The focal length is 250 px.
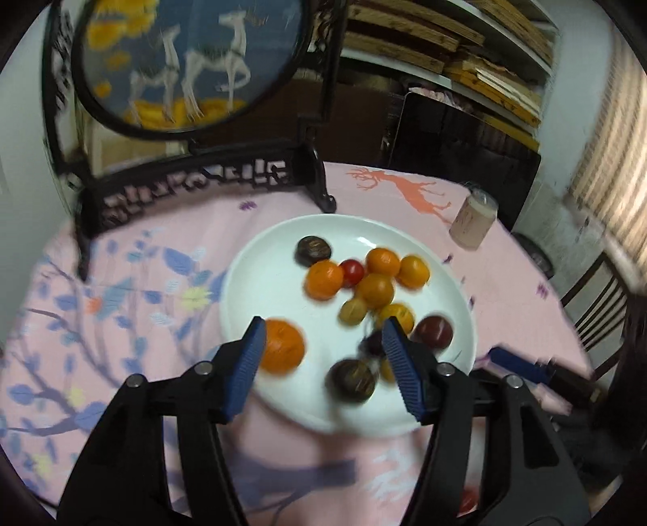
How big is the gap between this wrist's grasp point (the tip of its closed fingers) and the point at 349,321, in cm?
10.5

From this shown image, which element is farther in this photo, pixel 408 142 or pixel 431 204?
pixel 408 142

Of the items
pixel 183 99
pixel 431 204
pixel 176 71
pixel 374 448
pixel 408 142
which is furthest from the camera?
pixel 408 142

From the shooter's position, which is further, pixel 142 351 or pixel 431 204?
pixel 431 204

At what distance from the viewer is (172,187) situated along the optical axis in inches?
11.40

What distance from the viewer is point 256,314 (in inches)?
8.66

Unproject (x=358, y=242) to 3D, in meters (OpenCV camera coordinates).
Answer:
(0.044, -0.018, 0.316)

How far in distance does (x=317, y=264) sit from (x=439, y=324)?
0.436 feet

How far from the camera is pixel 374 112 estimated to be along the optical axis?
3.027 feet

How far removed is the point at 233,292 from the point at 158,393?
0.148 meters

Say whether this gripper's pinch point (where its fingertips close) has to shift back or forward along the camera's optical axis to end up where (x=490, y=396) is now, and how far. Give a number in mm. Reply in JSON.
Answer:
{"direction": "back", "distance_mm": 68}

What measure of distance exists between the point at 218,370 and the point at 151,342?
0.546ft

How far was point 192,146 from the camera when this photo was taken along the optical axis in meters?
0.266

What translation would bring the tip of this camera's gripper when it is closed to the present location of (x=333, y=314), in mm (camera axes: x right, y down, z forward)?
(11, 23, 112)

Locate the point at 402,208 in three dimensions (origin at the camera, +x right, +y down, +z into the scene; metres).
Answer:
(0.144, -0.088, 0.433)

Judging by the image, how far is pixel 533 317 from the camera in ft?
0.925

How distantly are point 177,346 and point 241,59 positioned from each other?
327mm

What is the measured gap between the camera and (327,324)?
234 millimetres

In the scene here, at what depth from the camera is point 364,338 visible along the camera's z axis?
229mm

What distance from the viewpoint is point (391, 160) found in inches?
40.87

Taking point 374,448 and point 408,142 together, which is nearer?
point 374,448

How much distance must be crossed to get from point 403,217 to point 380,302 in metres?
0.222

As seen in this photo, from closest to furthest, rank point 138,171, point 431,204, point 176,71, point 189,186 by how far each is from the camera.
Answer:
point 176,71, point 138,171, point 189,186, point 431,204

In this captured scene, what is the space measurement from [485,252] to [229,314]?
42.3cm

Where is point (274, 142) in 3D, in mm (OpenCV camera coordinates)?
(-71, -166, 331)

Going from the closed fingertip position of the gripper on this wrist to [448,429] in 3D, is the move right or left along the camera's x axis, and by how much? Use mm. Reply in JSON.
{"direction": "right", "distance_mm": 35}

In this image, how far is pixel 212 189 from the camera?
1.195 ft
